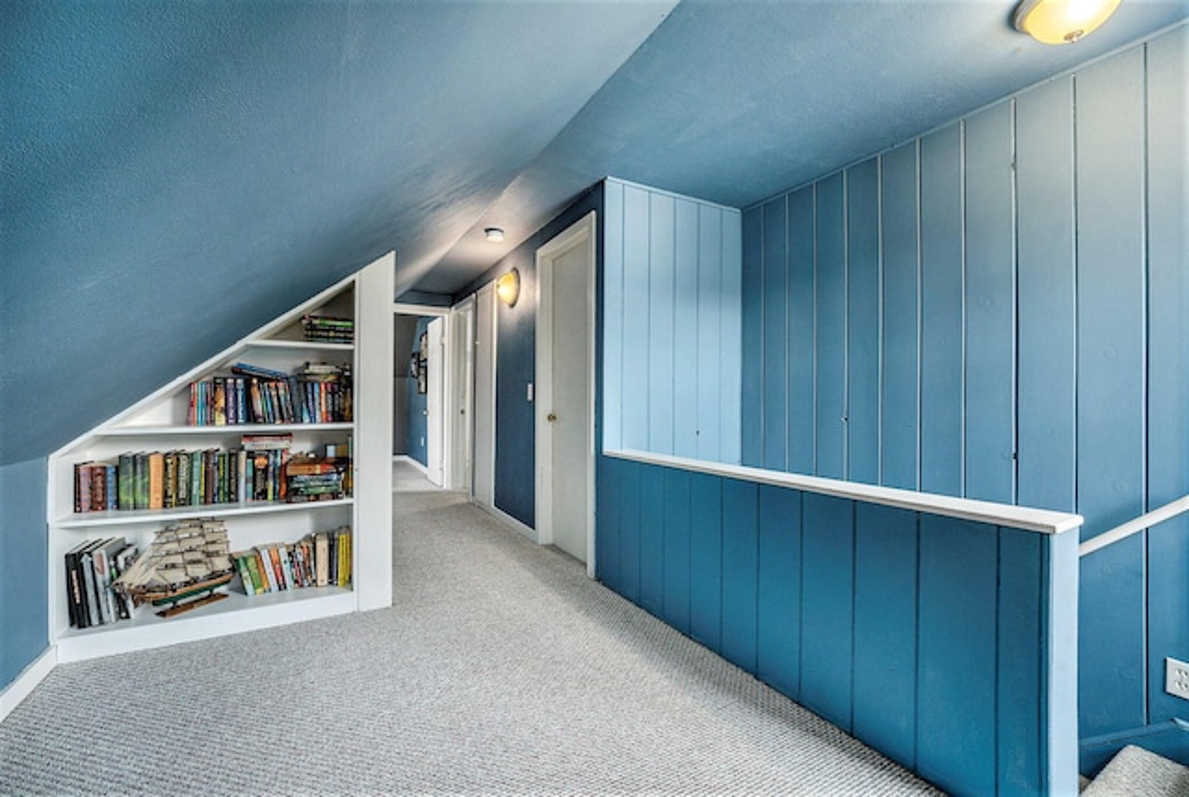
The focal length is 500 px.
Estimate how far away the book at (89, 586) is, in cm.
194.5
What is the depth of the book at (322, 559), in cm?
240.6
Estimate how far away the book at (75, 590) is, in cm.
192.7
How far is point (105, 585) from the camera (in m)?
1.978
